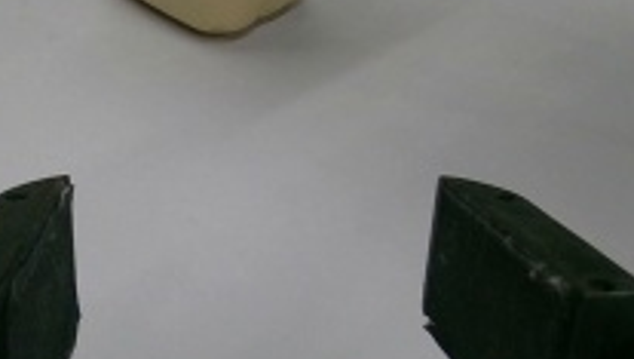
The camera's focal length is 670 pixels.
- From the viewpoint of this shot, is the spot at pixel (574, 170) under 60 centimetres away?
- Yes
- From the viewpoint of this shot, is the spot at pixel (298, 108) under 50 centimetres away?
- Yes
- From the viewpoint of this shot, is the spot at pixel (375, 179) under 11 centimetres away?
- No
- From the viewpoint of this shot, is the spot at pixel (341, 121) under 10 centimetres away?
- No
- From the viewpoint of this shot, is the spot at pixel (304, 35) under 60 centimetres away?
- Yes
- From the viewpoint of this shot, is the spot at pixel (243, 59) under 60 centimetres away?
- Yes
